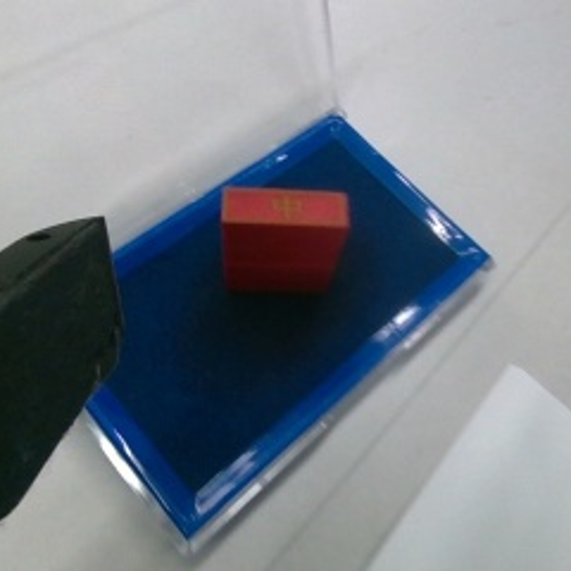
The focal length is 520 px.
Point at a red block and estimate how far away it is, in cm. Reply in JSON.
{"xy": [284, 224], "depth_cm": 13.5}
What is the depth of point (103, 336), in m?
0.084
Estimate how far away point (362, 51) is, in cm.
24.1
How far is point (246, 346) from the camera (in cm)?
15.9
